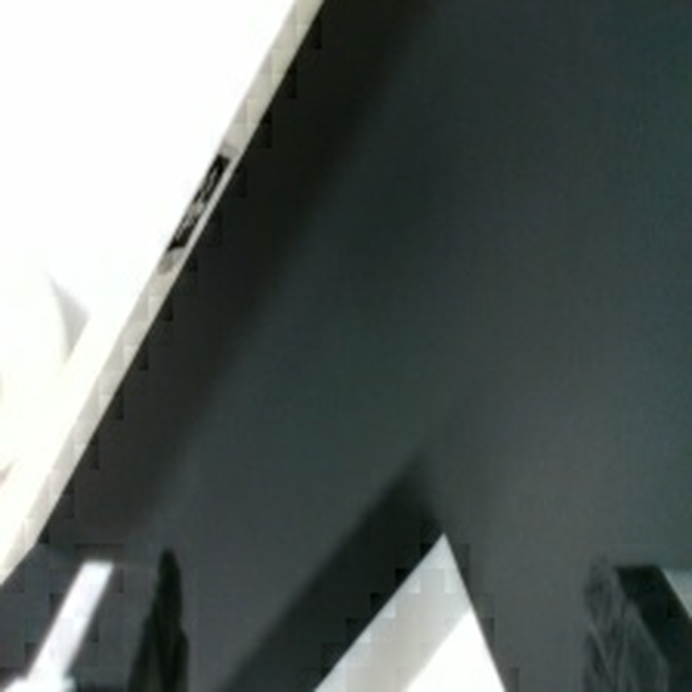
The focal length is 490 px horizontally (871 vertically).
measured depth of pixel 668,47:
15.1 centimetres
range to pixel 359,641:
16.0 centimetres
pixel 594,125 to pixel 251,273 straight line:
10.9 centimetres
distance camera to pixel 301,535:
15.8 centimetres
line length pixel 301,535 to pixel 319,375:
3.0 centimetres
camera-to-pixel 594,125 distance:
15.2 centimetres
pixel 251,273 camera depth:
15.0 centimetres
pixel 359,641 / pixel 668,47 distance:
14.3 centimetres
